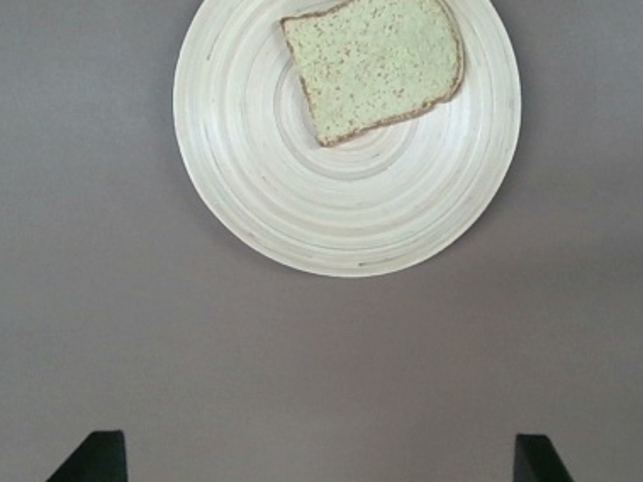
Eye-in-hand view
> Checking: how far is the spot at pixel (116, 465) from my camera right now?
~152 millimeters
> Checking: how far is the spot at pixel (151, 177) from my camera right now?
~639 millimeters
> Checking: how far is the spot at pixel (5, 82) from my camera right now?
~630 millimeters
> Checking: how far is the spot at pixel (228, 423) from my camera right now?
~675 millimeters
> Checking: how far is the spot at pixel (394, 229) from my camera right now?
~597 millimeters
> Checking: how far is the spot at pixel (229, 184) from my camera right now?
~604 millimeters
